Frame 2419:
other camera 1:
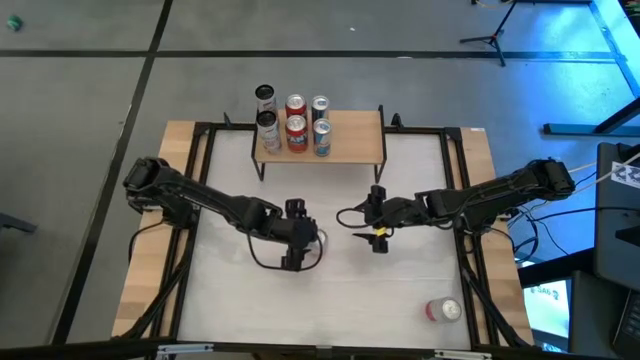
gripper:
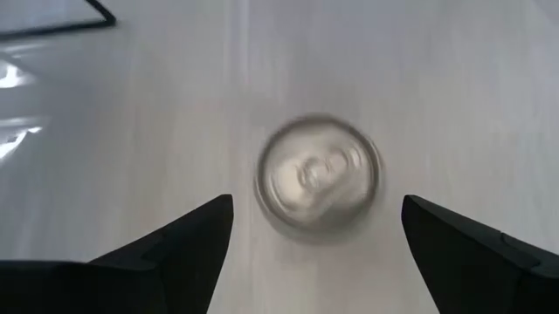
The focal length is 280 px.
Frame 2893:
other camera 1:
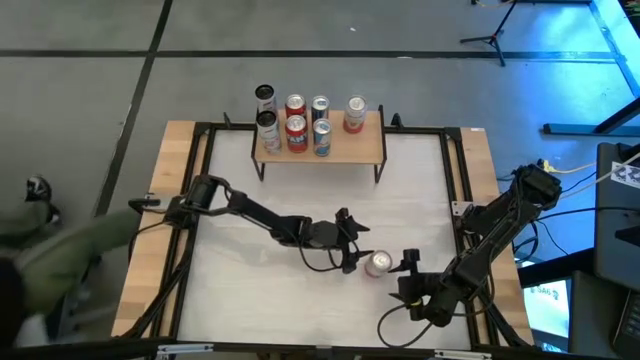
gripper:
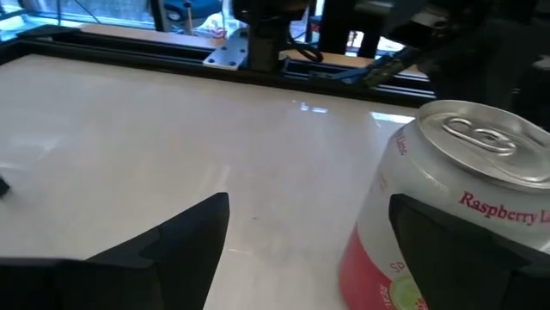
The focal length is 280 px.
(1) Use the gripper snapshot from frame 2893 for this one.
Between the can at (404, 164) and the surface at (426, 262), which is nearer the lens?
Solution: the surface at (426, 262)
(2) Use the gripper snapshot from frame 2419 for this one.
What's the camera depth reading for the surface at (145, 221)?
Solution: 0.262m
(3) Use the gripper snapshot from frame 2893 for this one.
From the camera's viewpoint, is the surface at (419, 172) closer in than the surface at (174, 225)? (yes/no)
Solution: no
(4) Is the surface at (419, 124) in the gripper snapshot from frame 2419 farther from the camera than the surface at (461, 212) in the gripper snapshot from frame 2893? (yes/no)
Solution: yes
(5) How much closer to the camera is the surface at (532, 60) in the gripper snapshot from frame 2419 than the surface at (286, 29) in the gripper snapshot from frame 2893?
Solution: 0.132m
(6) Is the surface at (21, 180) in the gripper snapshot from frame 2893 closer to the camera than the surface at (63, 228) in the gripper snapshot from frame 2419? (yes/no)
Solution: yes
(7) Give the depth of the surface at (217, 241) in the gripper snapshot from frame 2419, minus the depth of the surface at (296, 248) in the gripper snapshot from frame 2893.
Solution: -0.108m
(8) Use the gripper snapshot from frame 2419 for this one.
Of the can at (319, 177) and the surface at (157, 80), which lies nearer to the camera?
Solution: the can at (319, 177)
